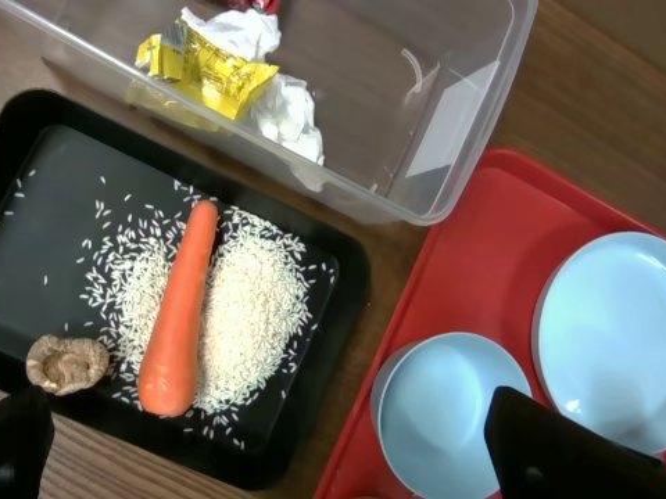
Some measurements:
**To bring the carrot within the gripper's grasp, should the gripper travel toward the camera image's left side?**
yes

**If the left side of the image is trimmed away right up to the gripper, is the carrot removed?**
yes

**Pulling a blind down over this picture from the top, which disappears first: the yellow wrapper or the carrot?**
the yellow wrapper

